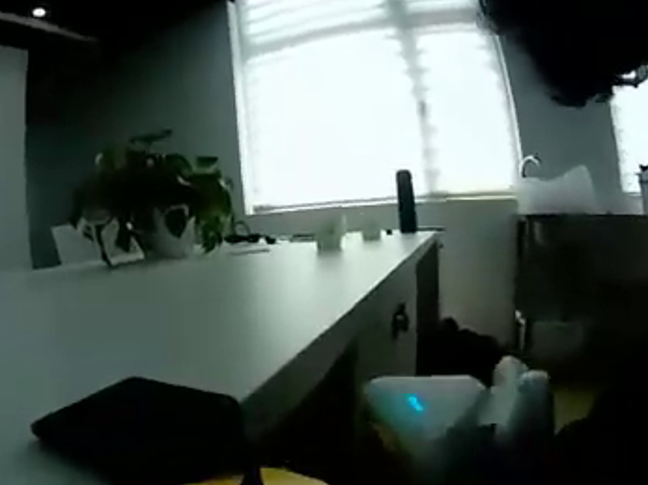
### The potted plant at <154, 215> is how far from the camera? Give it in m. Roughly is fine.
Close to 0.9 m.

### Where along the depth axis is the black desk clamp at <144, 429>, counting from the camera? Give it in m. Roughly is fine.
Roughly 0.1 m from the viewpoint.

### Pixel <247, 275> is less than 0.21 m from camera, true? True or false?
false

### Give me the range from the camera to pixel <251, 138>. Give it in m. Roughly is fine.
Roughly 2.5 m.

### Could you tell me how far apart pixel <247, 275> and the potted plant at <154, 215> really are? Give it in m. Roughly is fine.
0.5 m

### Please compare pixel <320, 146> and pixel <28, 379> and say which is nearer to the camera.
The nearer one is pixel <28, 379>.

